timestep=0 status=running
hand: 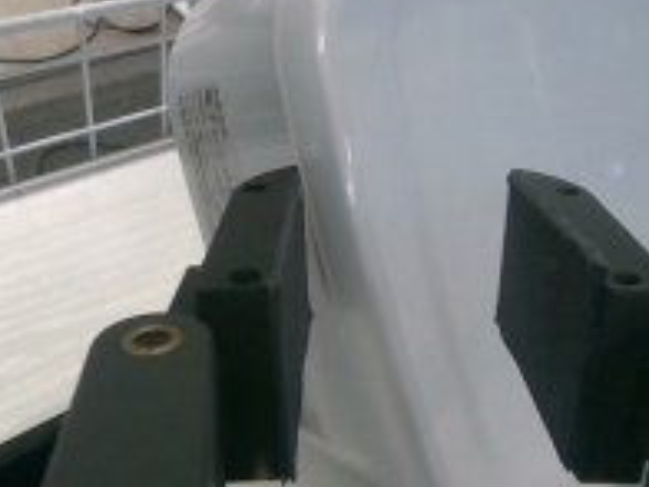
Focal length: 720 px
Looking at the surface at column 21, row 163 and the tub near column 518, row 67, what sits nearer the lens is the tub near column 518, row 67.
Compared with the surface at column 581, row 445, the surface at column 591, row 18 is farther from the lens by 6.9 centimeters.
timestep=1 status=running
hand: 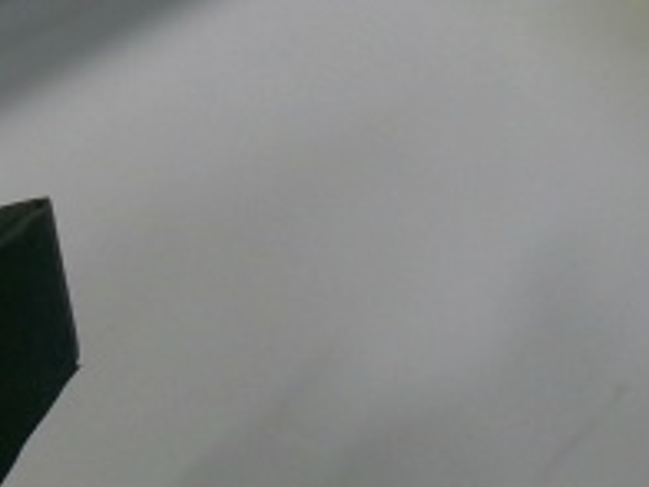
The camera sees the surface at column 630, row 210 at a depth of 16.1 centimeters.
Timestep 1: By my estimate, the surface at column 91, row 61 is 19.3 centimeters from the camera.
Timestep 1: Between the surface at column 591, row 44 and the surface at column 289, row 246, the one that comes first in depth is the surface at column 289, row 246.
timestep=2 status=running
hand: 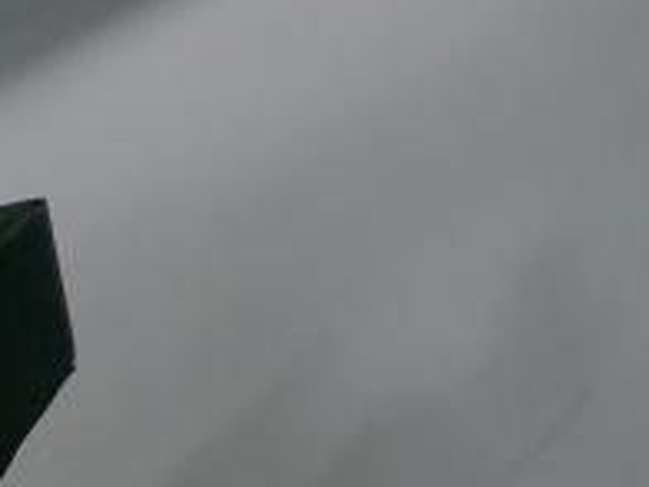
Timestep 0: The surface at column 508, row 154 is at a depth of 13.5 centimeters.
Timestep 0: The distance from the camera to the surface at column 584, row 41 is 14.9 centimeters.
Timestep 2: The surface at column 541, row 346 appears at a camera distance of 14.3 centimeters.
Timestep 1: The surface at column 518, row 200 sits 16.4 centimeters from the camera.
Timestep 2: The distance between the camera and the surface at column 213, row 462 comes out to 13.2 centimeters.
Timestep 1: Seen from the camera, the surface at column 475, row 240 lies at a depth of 15.8 centimeters.
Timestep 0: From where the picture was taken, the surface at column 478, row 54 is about 12.8 centimeters away.
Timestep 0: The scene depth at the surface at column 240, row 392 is 8.1 centimeters.
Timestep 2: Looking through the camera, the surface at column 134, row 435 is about 13.5 centimeters away.
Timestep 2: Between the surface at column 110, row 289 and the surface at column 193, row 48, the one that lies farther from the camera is the surface at column 193, row 48.
